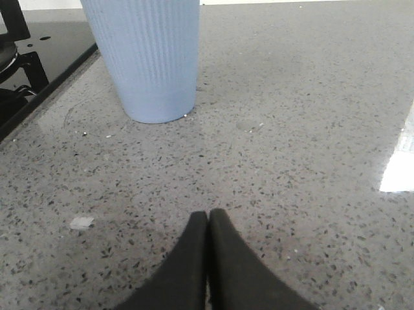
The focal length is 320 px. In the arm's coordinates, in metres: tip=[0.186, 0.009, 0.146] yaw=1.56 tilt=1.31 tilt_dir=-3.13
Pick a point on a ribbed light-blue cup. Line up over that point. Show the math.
Ribbed light-blue cup: at (149, 58)
Where the gripper would land: (216, 279)
Gap right in the image ~ -0.033 m
Gap up in the image ~ 0.116 m
Image right, in the arm's axes = (cos(yaw), sin(yaw)) = (cos(1.56), sin(1.56)) = (0.011, 1.000)
Image up, in the arm's axes = (-sin(yaw), cos(yaw)) = (-1.000, 0.011)
Move = gap right * image right + gap up * image up = -0.033 * (0.011, 1.000) + 0.116 * (-1.000, 0.011) = (-0.116, -0.032) m
New position = tip + move = (0.186, 0.009) + (-0.116, -0.032) = (0.070, -0.023) m
Distance to move = sqrt((-0.116)**2 + (-0.032)**2) = 0.120 m
Lined up already (within 0.02 m)? 0.120 >= 0.02, so no
